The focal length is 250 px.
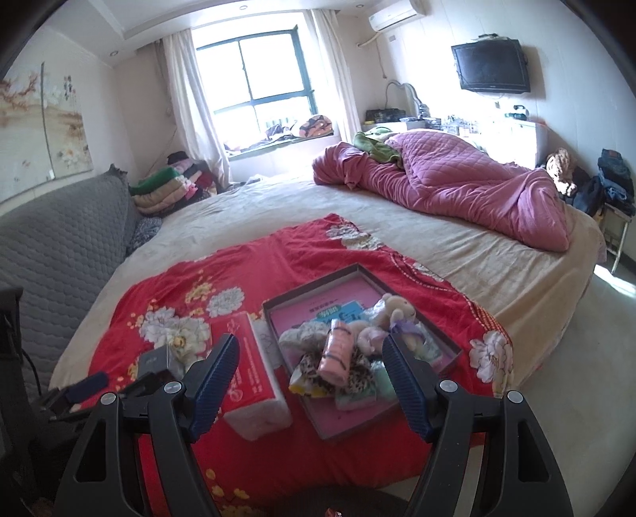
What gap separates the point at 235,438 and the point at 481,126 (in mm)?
2688

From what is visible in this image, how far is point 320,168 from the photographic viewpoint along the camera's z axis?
47.36 inches

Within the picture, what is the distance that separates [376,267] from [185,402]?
0.513 m

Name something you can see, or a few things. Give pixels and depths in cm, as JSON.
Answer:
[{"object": "white lacy cloth", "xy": [303, 336], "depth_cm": 33.4}, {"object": "shallow dark-rimmed box lid", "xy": [278, 303], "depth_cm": 49.2}, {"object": "small plush bear", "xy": [392, 310], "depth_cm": 33.9}, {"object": "mint pouch", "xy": [364, 392], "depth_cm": 28.1}, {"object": "pink rolled cloth", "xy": [338, 354], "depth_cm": 28.3}, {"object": "red tissue pack", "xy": [248, 370], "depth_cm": 28.8}]

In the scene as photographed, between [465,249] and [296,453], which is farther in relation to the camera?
[465,249]

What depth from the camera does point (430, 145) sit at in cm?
89.3

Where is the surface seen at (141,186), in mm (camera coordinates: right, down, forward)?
(-1427, -712, 1577)

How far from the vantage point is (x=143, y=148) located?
2.111 metres

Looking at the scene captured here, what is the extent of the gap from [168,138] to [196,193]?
1152 mm

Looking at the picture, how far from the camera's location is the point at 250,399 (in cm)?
25.2

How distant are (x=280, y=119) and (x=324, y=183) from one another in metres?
2.697

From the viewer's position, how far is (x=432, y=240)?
601 mm

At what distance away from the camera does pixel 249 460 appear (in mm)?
253

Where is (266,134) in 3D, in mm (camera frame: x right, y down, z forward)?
(-687, -1999, 3124)

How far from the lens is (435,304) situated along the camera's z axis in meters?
0.408

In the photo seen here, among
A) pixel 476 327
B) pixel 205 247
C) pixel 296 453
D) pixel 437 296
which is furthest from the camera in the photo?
pixel 205 247

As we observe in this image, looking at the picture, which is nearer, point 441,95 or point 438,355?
point 438,355

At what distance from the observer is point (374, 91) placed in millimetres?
2656
